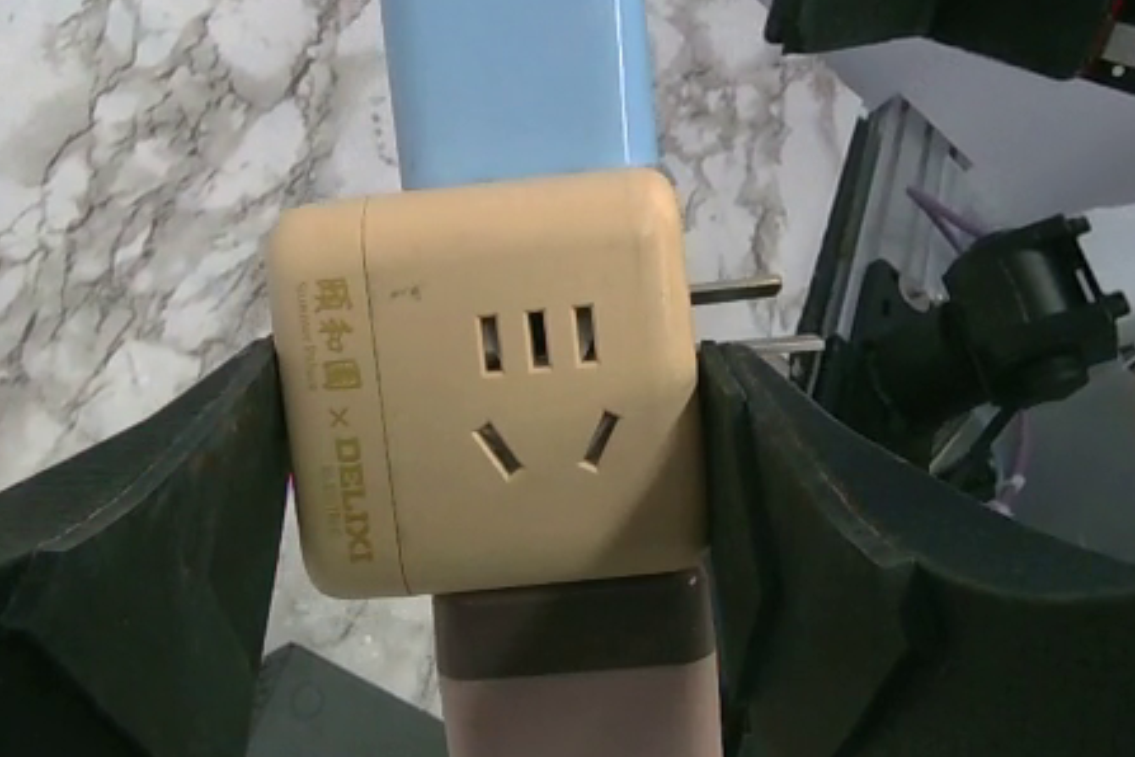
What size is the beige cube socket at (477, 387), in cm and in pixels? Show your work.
Physical size ≈ 5.5 cm
Edges: (287, 408), (693, 365)
Size in pixels = sqrt((693 - 287)^2 + (408 - 365)^2) = 408 px
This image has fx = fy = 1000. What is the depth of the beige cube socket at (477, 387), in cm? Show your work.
Depth = focal length * physical size / size in pixels = 1000 * 5.5 / 408 = 13.5 cm
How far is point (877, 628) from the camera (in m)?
0.076
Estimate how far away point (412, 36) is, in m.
0.152
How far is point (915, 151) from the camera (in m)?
0.805
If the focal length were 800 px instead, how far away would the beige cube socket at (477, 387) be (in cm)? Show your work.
Depth = focal length * physical size / size in pixels = 800 * 5.5 / 408 = 10.8 cm
